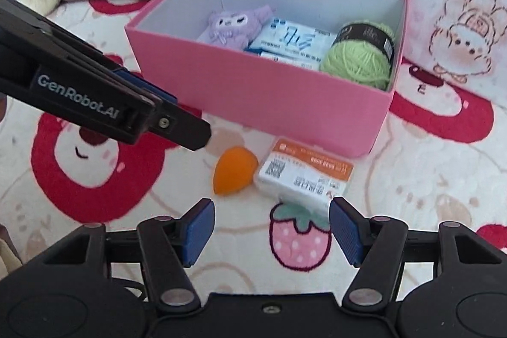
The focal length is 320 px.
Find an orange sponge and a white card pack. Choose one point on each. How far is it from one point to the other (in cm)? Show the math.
Orange sponge: at (230, 169), depth ≈ 30.7 cm
White card pack: at (303, 174), depth ≈ 29.4 cm
Gap in the image plane ≈ 7.0 cm
Depth gap = 30.7 - 29.4 = 1.3 cm
Straight-line distance = √(gap in the image plane² + depth gap²) = √(7.0² + 1.3²) = 7.1 cm
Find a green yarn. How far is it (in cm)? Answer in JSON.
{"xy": [359, 55], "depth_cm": 32.9}
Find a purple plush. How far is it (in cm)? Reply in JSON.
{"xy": [235, 25], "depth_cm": 40.9}
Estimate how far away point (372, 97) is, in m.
0.253
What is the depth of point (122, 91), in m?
0.107
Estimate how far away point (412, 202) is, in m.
0.300
